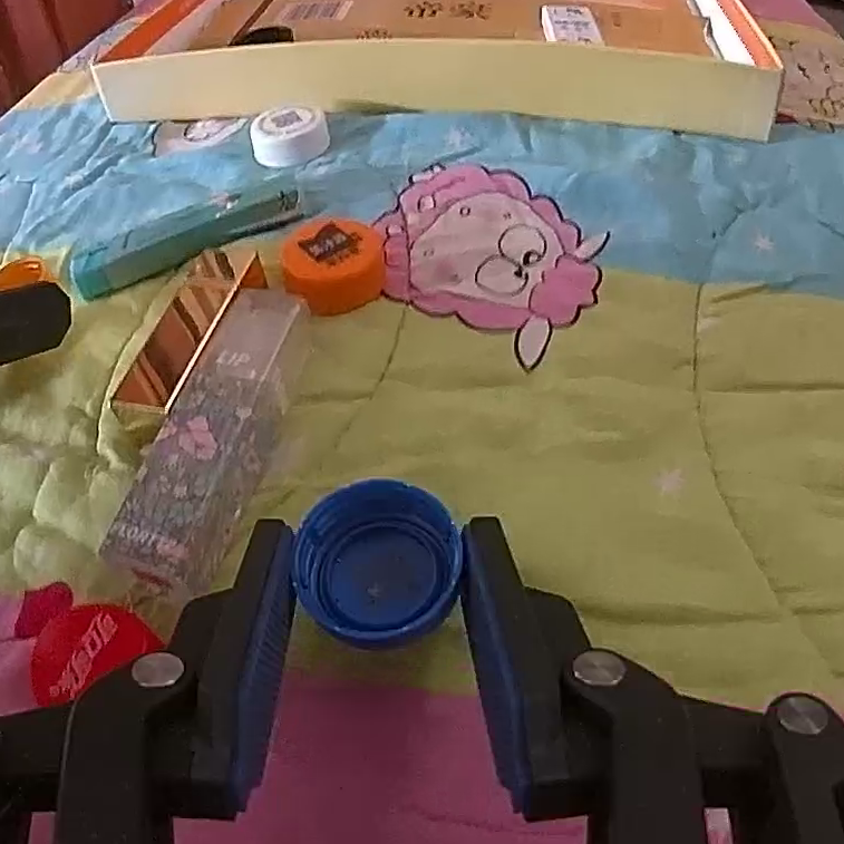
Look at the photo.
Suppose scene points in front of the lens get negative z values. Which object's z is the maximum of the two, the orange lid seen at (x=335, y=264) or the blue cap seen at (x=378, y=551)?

The blue cap.

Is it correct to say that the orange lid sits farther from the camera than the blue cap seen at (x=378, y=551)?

Yes.

